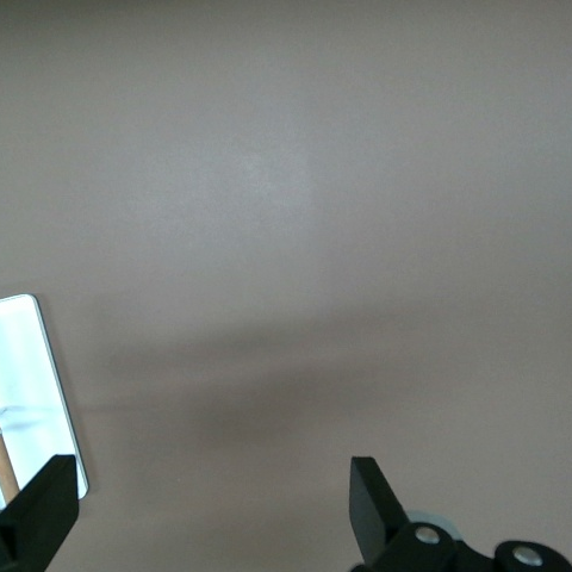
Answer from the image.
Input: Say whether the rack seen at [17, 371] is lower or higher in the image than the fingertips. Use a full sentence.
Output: In the image, the rack seen at [17, 371] appears higher than the fingertips.
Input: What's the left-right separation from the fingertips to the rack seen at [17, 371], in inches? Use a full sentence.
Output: The lateral shift required before the jaws line up with the rack seen at [17, 371] is 9.7 inches to the left.
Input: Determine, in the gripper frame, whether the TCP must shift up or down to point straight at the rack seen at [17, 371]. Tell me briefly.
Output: It's down.
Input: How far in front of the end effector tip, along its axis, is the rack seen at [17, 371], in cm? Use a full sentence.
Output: For the fingertips to be even with the rack seen at [17, 371], the arm must advance 34.7 centimeters.
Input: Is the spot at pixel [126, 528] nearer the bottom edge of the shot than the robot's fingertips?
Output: Yes.
